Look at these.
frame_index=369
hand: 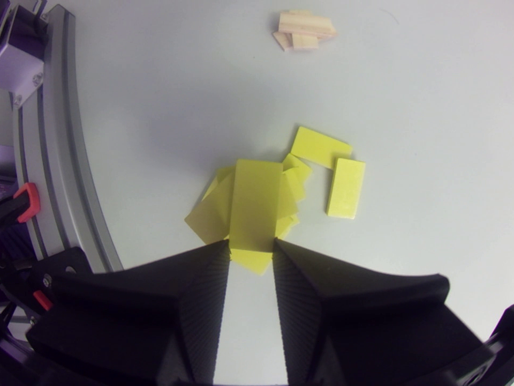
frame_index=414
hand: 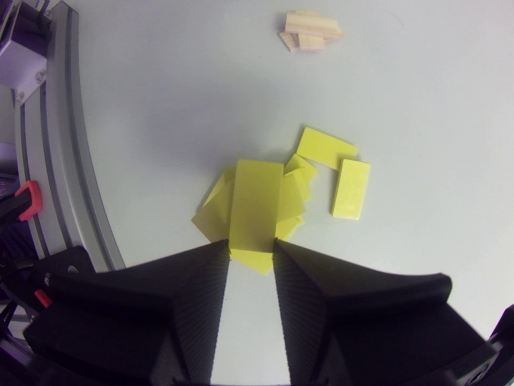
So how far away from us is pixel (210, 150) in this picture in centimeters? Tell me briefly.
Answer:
Somewhere near 17.7cm.
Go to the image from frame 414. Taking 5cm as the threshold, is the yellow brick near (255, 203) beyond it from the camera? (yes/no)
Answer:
yes
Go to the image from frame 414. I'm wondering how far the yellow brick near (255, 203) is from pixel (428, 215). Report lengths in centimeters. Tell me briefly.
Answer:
Estimated: 15.3cm.
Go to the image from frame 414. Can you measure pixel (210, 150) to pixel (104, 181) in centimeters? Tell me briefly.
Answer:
About 10.2cm apart.
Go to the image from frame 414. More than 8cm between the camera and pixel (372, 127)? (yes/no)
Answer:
yes
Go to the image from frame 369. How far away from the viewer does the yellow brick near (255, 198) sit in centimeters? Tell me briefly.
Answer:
Approximately 12.5cm.
